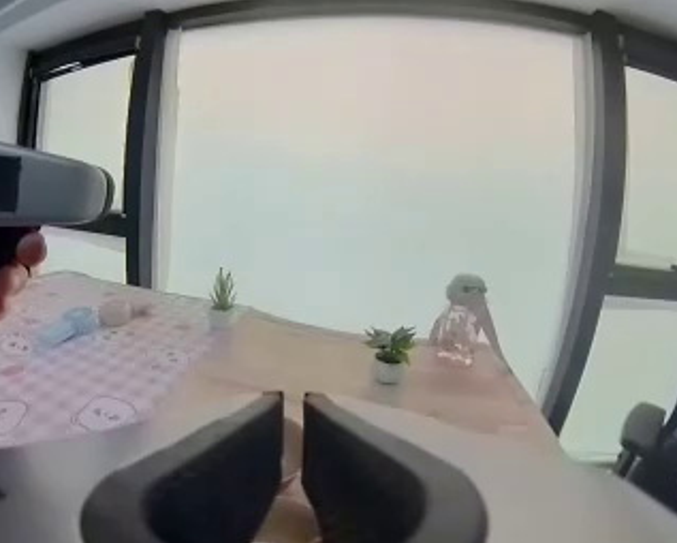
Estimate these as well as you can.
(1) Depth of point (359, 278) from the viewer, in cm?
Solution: Approximately 112.9 centimeters
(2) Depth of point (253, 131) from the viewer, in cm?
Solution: Approximately 107.6 centimeters
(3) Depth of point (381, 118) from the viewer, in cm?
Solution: Approximately 101.0 centimeters
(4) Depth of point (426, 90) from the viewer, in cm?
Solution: Approximately 97.2 centimeters
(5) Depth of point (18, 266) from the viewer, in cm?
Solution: Approximately 10.2 centimeters
